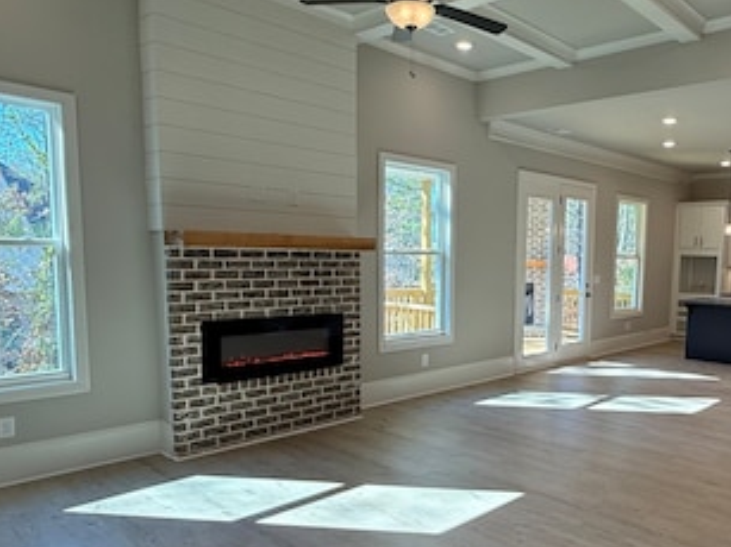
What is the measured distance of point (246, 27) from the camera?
4903mm

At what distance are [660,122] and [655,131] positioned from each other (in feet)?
1.77

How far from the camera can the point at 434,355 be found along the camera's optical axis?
639 centimetres

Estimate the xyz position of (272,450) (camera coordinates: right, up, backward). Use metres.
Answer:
(-0.61, -1.30, -4.69)

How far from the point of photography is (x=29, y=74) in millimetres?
4306

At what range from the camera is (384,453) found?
447 centimetres

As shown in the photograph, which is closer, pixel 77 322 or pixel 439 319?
pixel 77 322

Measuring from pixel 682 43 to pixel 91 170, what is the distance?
172 inches

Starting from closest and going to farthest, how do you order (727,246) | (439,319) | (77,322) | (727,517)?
(727,517)
(77,322)
(439,319)
(727,246)

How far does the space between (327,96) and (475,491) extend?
132 inches

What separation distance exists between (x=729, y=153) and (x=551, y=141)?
8.98 ft

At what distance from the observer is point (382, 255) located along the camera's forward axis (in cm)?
596

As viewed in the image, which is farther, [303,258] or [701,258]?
[701,258]

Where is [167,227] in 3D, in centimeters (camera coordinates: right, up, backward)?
(-124, 29, -463)

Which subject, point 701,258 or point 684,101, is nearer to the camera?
point 684,101

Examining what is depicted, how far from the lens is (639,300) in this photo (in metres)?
9.03

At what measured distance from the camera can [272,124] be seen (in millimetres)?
5074

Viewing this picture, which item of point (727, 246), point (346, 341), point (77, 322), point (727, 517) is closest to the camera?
point (727, 517)

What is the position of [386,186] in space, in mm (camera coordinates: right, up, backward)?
(271, 800, -6030)

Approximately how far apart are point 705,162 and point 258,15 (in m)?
6.86

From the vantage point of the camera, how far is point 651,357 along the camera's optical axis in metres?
7.94

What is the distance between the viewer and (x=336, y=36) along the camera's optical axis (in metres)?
5.36

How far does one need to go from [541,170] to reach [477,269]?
1651 millimetres
